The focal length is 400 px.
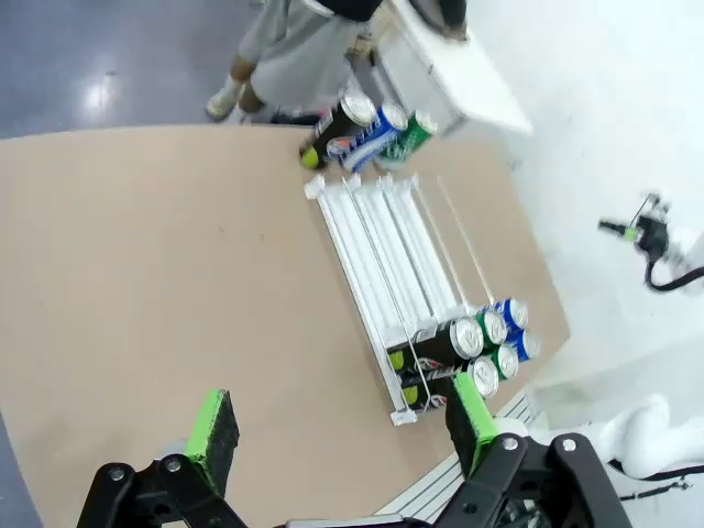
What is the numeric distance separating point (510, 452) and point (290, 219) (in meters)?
0.501

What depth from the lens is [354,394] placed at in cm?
52.4

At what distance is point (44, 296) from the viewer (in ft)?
1.098

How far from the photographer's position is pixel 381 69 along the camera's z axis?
249.2 cm

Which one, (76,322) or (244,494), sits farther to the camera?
(244,494)

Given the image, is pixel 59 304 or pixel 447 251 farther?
pixel 447 251

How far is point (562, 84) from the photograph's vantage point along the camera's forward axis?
1.586 meters

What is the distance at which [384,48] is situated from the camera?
7.948ft

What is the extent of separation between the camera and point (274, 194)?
0.561m

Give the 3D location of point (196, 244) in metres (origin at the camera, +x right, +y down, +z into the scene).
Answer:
(-0.190, -0.030, 0.465)

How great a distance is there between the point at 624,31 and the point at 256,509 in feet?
6.877

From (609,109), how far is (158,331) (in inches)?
75.82

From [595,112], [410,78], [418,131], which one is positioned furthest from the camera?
[410,78]

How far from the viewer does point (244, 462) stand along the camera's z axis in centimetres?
40.5

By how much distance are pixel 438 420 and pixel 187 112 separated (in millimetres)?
1527

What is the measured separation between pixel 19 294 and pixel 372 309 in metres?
0.467

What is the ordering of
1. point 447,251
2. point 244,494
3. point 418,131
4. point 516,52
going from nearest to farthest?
point 244,494 < point 418,131 < point 447,251 < point 516,52

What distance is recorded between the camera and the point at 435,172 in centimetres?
82.9

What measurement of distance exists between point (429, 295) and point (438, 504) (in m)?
0.446

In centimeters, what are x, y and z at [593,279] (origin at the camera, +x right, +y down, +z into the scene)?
(120.6, 5.3, 173.4)

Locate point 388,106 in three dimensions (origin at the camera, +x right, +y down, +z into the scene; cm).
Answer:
(5.9, -25.4, 58.6)

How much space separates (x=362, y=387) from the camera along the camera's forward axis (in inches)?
21.03

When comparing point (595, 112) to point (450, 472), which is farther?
point (595, 112)
